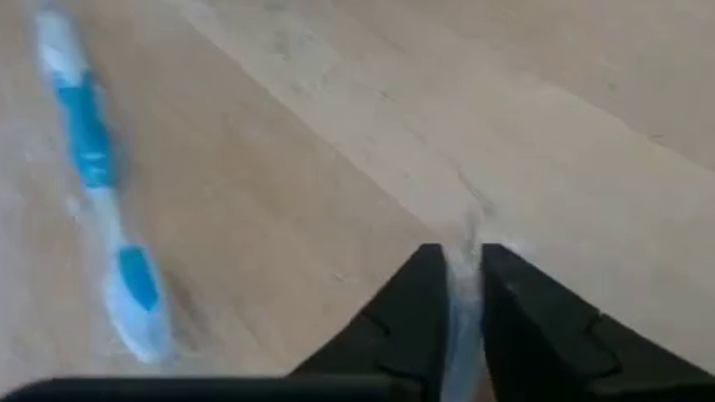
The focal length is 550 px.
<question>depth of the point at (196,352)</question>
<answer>About 14.3 cm</answer>
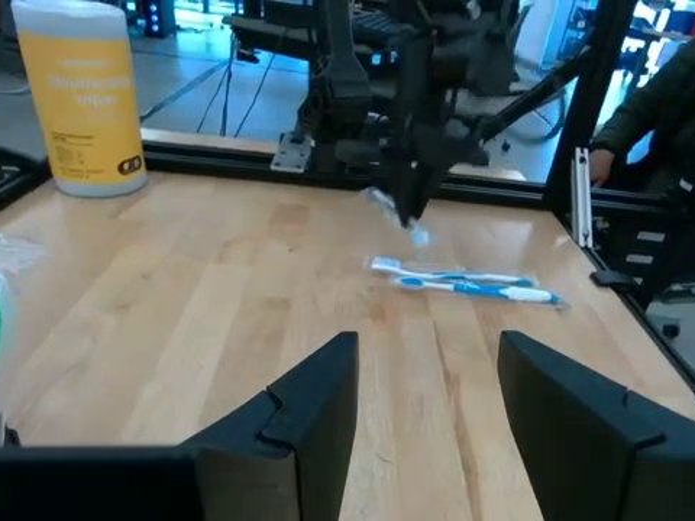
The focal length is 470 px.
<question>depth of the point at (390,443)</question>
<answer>About 33.1 cm</answer>
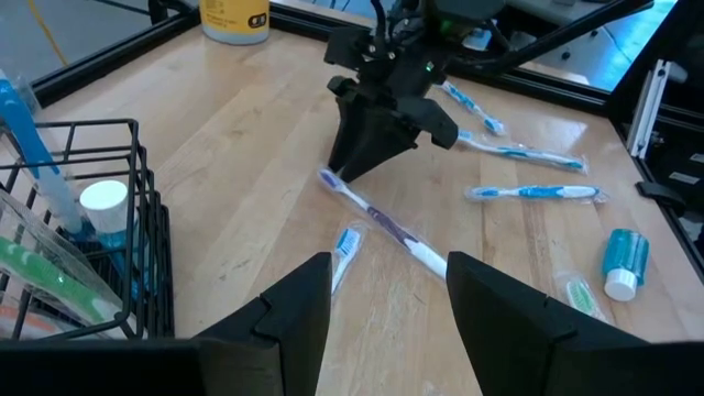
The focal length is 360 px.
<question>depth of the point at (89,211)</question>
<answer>About 18.6 cm</answer>
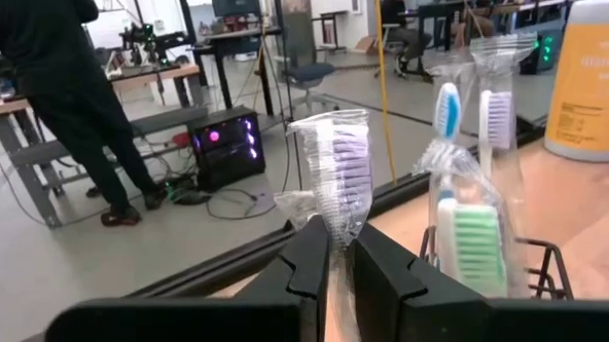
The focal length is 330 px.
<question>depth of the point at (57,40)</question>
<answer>About 156.2 cm</answer>
